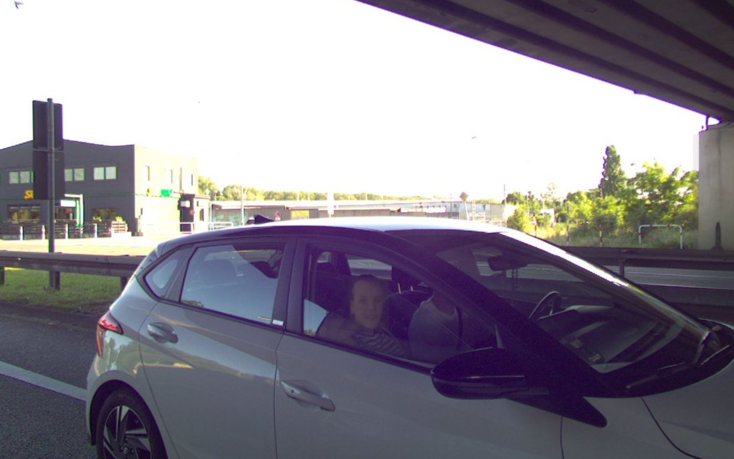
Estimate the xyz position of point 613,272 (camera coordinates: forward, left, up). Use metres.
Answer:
(2.55, -1.02, -0.17)

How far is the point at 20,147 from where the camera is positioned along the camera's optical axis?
4856 cm

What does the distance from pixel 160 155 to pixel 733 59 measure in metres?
43.5

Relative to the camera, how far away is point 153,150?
158 feet

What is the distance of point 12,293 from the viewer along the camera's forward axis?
9.83 meters

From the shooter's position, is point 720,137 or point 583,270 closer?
point 583,270

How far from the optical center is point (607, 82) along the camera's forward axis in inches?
641

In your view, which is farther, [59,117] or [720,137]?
[720,137]

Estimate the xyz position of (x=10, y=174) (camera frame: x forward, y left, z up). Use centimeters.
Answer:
(4911, 3136, 469)

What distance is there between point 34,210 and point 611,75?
49856mm

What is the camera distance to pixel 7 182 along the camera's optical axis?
4916 centimetres

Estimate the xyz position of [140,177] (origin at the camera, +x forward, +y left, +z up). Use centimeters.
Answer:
(4701, 1876, 421)

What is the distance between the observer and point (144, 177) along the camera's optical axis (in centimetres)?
4792

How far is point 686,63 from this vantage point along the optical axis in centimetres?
1462

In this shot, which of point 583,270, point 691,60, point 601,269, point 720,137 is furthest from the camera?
point 720,137

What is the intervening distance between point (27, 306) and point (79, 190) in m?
43.3

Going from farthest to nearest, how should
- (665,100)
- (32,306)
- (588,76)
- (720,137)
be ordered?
(720,137)
(665,100)
(588,76)
(32,306)

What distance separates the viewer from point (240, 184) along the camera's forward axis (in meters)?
76.8

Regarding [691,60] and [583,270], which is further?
[691,60]

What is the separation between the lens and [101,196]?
1845 inches

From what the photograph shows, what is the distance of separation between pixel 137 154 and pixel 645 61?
4113 cm

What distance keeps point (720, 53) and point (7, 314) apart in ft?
56.7

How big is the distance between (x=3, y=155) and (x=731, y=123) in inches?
2076
